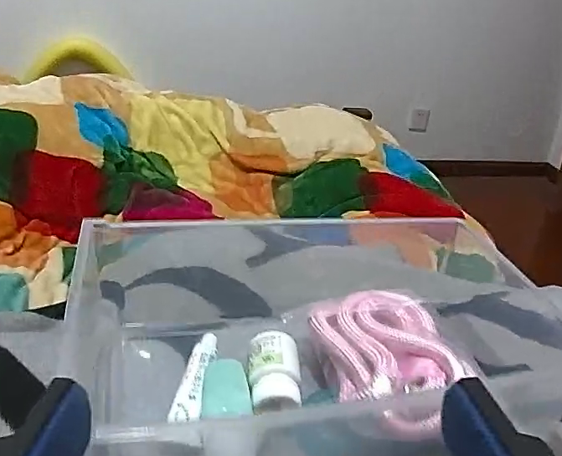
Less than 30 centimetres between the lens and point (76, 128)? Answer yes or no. no
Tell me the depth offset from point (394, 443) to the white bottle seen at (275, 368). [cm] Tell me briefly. Around 5.8 centimetres deeper.
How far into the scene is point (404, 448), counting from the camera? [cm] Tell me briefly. Around 20.8 centimetres.
